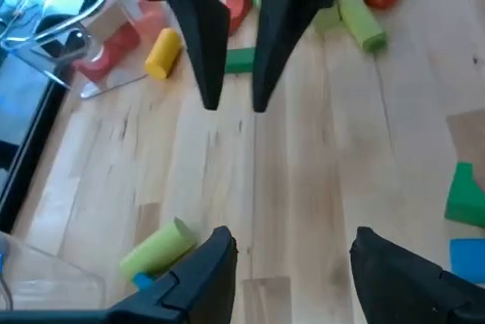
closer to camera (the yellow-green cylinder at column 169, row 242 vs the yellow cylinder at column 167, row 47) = The yellow-green cylinder.
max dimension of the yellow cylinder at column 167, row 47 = 6.7 centimeters.
